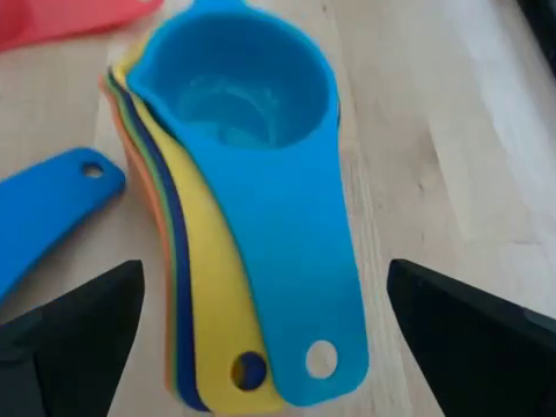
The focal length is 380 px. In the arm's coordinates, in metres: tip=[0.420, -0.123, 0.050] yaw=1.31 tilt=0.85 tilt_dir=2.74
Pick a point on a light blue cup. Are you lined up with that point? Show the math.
Light blue cup: pixel (244, 104)
Spot straight below the gripper: (264, 274)
Gap right in the image ≈ -0.005 m
Gap up in the image ≈ 0.068 m
Image right, in the arm's axes = (cos(yaw), sin(yaw)) = (cos(1.31), sin(1.31)) = (0.258, 0.966)
Image up, in the arm's axes = (-sin(yaw), cos(yaw)) = (-0.966, 0.258)
Move = gap right × image right + gap up × image up = -0.005 × (0.258, 0.966) + 0.068 × (-0.966, 0.258) = (-0.067, 0.013) m
Goal = tip + move = (0.420, -0.123) + (-0.067, 0.013) = (0.353, -0.110) m
Distance to move = √((-0.067)² + 0.013²) = 0.068 m
Lined up (within 0.02 m)? 0.068 ≥ 0.02, so no
